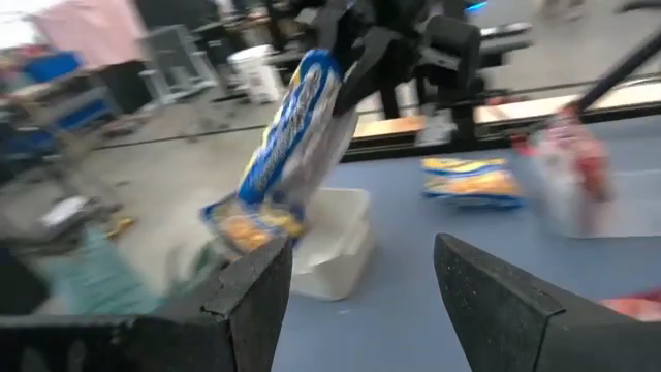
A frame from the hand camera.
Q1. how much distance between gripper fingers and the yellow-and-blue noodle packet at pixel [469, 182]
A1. It's 0.413 m.

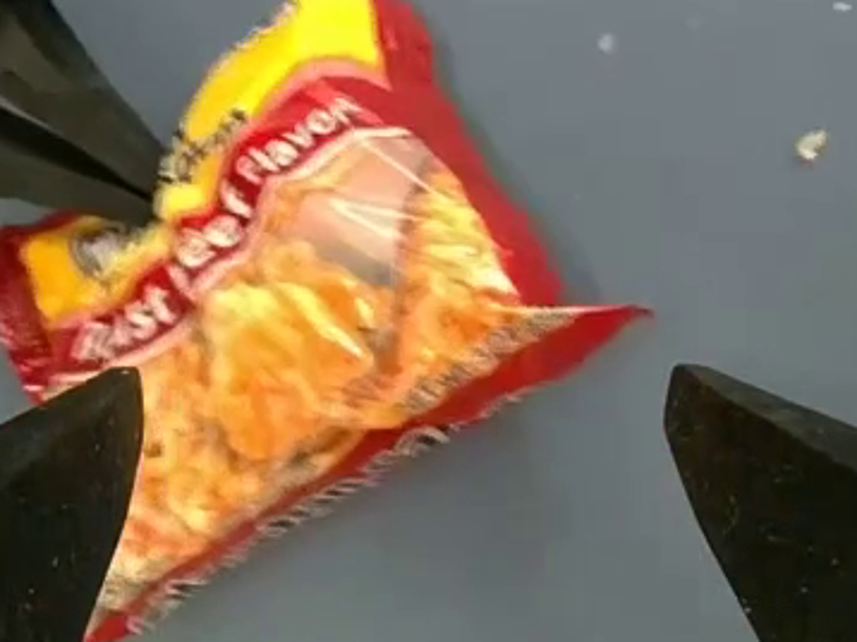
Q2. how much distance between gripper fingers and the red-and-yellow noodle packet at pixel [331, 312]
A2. It's 0.044 m.

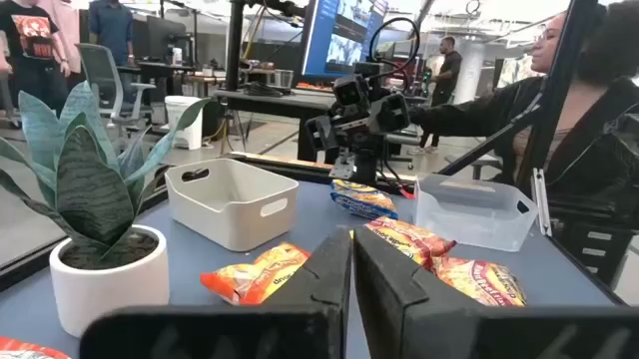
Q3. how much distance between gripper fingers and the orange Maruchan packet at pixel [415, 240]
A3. It's 0.381 m.

